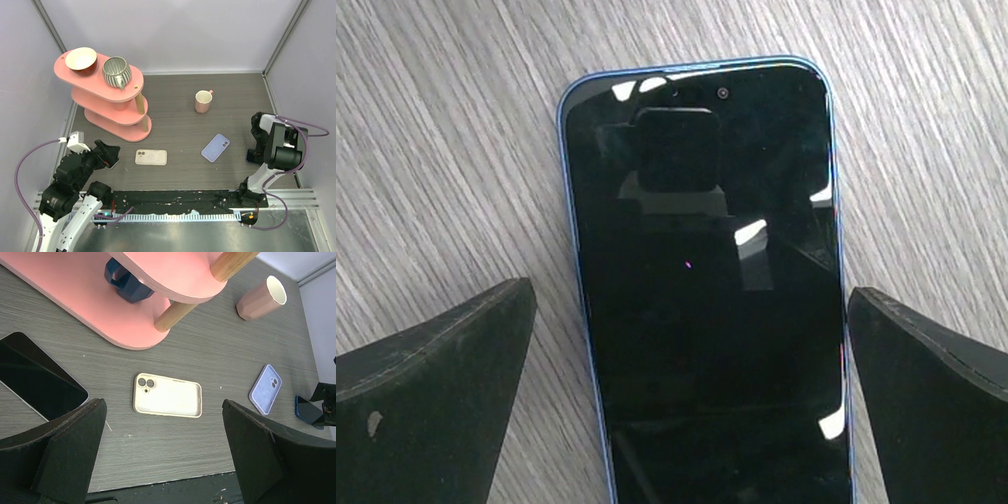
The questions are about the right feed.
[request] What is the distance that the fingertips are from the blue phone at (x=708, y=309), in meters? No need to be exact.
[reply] 0.01 m
